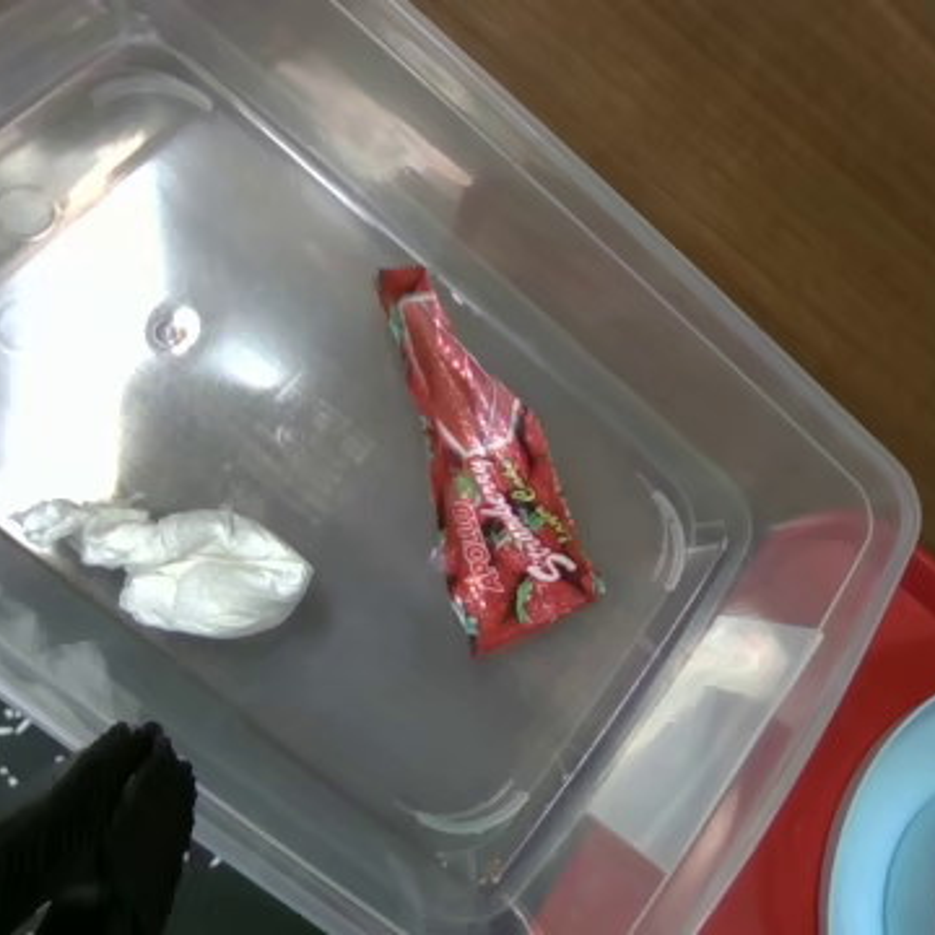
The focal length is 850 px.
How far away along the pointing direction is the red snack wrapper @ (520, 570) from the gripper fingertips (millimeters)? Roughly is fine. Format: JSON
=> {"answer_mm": 180}
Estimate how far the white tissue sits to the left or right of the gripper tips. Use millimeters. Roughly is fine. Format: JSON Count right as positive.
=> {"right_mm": -111}
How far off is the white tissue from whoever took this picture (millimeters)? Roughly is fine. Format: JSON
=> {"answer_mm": 247}
